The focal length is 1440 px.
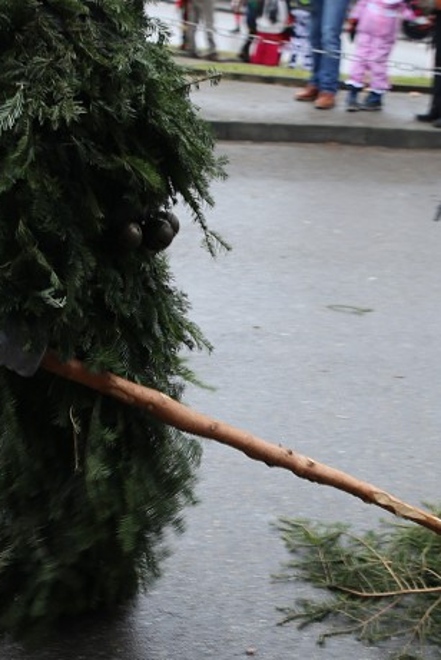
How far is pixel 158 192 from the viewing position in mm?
3275

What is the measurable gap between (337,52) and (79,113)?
1032 cm

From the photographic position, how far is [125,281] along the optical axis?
3375mm

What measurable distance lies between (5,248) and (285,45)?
48.8 ft

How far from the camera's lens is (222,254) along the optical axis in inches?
323

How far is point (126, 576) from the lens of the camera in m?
3.70

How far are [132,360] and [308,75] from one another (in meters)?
13.0

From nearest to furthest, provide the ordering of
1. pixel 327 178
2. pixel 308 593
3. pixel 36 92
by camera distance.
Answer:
1. pixel 36 92
2. pixel 308 593
3. pixel 327 178

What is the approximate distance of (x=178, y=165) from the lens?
3.32 m

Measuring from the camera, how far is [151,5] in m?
3.45

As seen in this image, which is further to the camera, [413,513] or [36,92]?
[413,513]

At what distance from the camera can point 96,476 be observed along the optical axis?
3329mm

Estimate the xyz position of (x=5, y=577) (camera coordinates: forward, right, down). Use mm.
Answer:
(3456, -515, 592)

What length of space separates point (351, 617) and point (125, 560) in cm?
85

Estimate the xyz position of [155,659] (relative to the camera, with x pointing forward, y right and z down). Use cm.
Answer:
(386, -17, 88)

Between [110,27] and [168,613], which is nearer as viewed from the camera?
[110,27]

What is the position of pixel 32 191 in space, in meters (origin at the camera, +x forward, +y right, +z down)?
(3.07, -0.40, -0.30)

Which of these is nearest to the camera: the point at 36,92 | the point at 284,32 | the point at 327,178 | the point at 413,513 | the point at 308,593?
the point at 36,92

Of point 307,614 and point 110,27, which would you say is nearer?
point 110,27

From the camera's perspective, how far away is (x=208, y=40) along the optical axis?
62.4 feet

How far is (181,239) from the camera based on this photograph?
28.3 ft

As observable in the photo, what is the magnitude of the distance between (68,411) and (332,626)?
1.18 m

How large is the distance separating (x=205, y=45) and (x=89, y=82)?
17079mm
